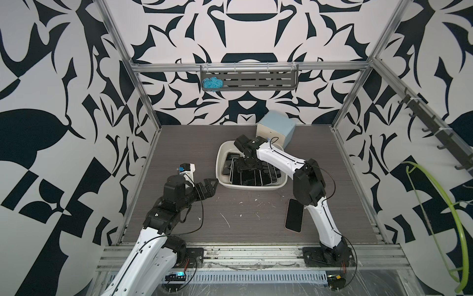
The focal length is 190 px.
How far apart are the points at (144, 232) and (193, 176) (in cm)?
23.4
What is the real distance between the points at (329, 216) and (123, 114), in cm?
99.5
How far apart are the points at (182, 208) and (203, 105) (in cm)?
69.5
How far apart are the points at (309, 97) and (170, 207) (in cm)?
96.0
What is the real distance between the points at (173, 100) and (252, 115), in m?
0.493
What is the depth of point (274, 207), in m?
0.889
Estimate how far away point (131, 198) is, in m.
0.969
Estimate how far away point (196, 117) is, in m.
1.224
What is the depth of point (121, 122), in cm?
88.7
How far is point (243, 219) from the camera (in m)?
0.861
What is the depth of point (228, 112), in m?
1.169
